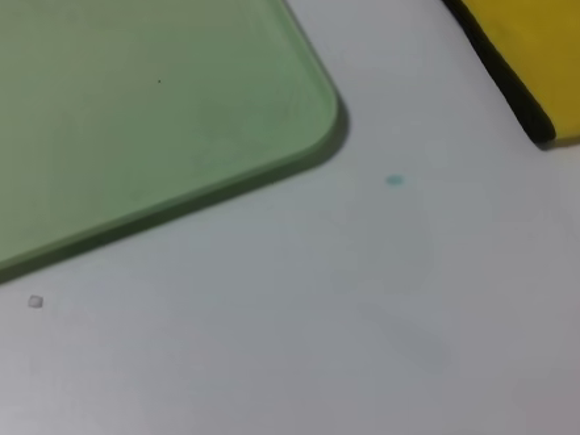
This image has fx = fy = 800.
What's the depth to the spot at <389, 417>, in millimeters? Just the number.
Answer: 360
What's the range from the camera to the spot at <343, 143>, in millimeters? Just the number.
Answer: 430
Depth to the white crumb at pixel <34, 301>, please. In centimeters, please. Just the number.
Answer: 39.4
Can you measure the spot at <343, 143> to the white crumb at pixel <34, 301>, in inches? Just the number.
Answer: 7.0
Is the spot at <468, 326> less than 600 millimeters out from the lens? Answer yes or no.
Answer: Yes.
